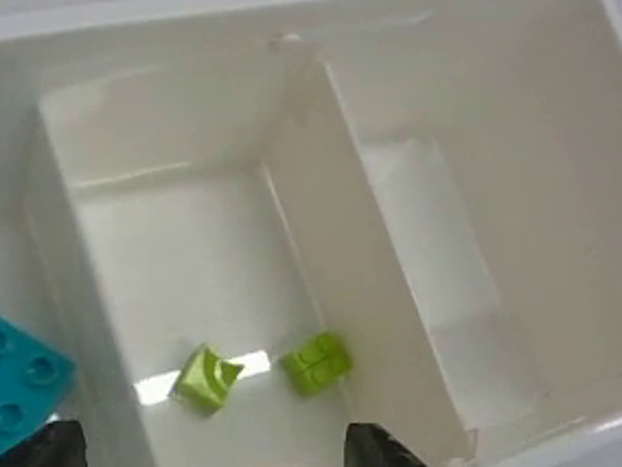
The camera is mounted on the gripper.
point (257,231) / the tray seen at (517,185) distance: 9.7 centimeters
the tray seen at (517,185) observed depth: 32.2 centimeters
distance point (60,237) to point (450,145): 16.7 centimeters
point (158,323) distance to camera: 28.5 centimeters
